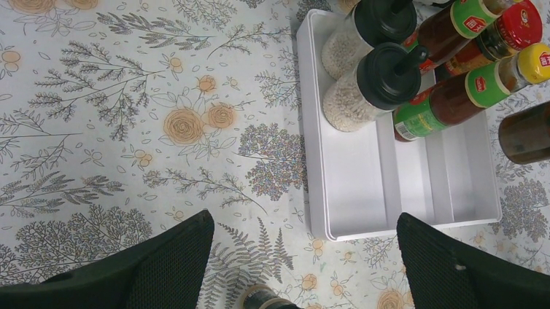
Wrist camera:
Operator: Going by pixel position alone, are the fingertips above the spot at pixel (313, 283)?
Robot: yes
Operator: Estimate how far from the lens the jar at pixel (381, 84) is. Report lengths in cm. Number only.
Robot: 29.8
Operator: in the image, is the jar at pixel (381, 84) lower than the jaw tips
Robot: no
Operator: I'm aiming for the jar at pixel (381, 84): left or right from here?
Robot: right
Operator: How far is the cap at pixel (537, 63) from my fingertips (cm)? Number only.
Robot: 24.6
